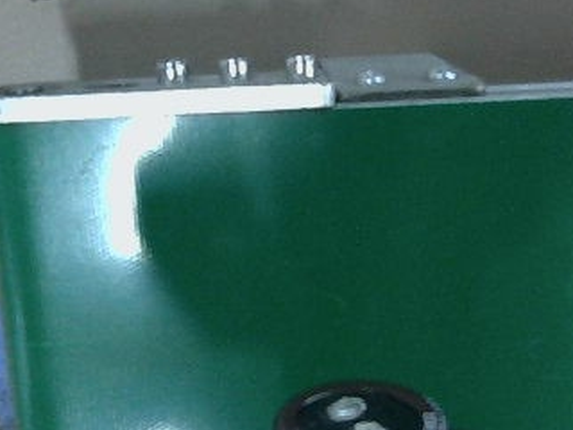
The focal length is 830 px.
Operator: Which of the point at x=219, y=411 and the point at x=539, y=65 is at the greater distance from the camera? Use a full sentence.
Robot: Between the point at x=219, y=411 and the point at x=539, y=65, the object deeper in the scene is the point at x=539, y=65.
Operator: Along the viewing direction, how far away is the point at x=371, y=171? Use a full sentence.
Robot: The image puts the point at x=371, y=171 at a depth of 7.3 in.
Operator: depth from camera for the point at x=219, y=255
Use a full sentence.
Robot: The depth of the point at x=219, y=255 is 7.5 in.
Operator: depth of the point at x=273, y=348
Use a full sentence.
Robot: The point at x=273, y=348 is at a depth of 7.7 in.
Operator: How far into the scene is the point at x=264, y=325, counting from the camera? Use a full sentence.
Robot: The range from the camera to the point at x=264, y=325 is 7.6 in.
